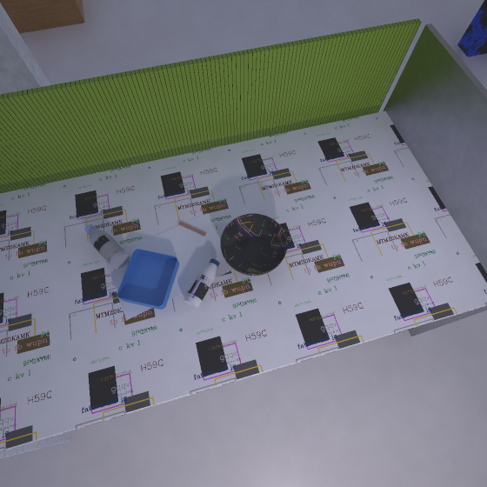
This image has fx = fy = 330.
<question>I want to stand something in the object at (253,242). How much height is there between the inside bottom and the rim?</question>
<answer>6.9 centimeters.</answer>
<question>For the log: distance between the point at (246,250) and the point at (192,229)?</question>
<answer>19.4 centimeters.</answer>
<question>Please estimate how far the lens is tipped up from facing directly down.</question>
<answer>25°.</answer>
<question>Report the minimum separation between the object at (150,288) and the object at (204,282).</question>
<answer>5.3 centimeters.</answer>
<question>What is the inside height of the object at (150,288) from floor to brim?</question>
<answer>3.2 centimeters.</answer>
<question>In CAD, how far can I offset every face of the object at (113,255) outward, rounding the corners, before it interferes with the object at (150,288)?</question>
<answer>1.0 centimeters.</answer>
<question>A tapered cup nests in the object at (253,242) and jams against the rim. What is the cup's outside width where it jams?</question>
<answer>19.6 centimeters.</answer>
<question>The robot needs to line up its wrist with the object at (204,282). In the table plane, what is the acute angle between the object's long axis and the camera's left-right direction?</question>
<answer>64°.</answer>
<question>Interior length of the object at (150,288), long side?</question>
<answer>15.7 centimeters.</answer>
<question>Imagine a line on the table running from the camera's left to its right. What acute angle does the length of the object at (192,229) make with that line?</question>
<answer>27°.</answer>
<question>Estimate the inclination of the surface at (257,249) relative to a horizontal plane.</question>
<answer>0°.</answer>
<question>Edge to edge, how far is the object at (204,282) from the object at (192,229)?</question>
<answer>9.6 centimeters.</answer>
